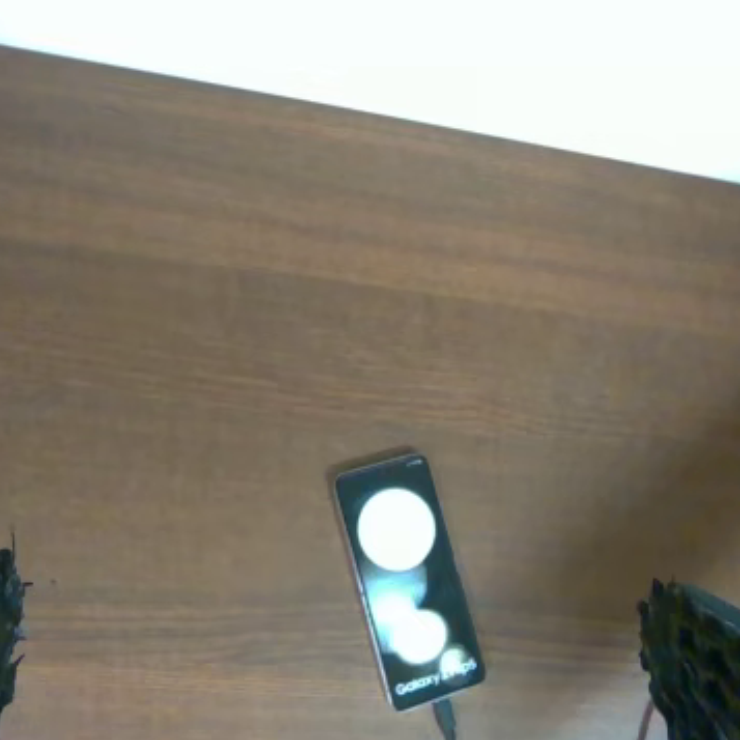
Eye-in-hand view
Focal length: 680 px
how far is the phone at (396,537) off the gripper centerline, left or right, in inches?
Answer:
The horizontal offset in the image from the tool tip to the phone at (396,537) is 1.4 in to the right.
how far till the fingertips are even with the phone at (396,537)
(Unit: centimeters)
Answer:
The approach-axis offset between the TCP and the phone at (396,537) is 30.5 cm.
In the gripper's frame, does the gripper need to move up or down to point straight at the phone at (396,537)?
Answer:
In the gripper's own frame, pointing straight at the phone at (396,537) requires the gripper to move down.
